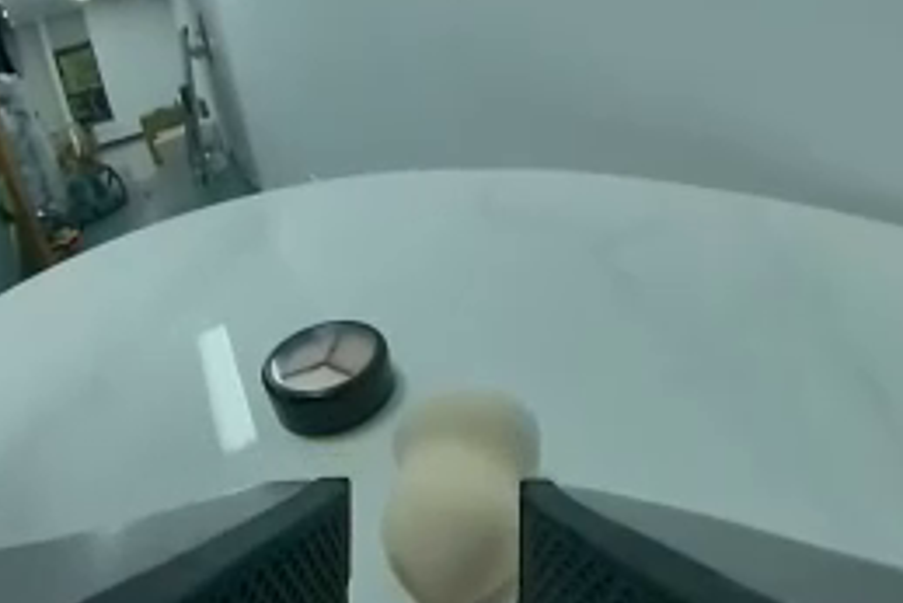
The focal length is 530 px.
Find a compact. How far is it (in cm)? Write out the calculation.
Location: (325, 371)
Endpoints: (271, 398), (390, 358)
Span in the image = sqrt((390 - 271)**2 + (398 - 358)**2) = 126 px
Actual span ~ 4.4 cm
Depth = focal length * actual span / span in the image = 530 * 4.4 / 126 = 18.5 cm
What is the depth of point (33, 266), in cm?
217.2
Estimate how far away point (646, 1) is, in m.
0.349
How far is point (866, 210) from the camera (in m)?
0.249
